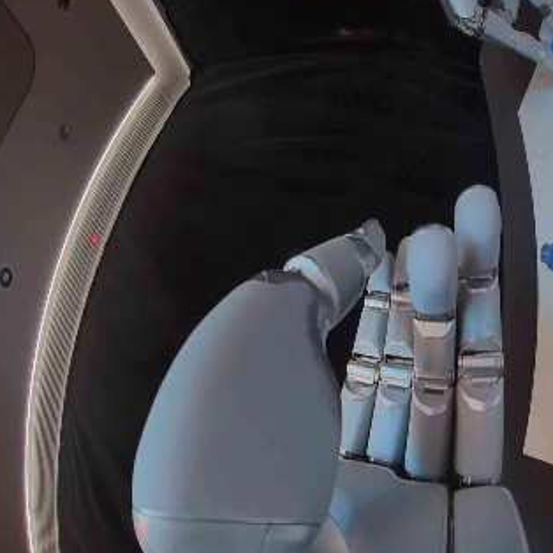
pixel (294, 217) distance to camera:
837 mm
viewer distance to pixel (339, 178):
822 mm
pixel (339, 178)–pixel (453, 136) distance:
493 mm
pixel (425, 141) observed depth:
758 mm
pixel (294, 217) to pixel (390, 140) straight line:
434 mm
estimated 3D distance, pixel (425, 141) to pixel (155, 333):
1200 mm
pixel (221, 140) range from camera:
1061 mm
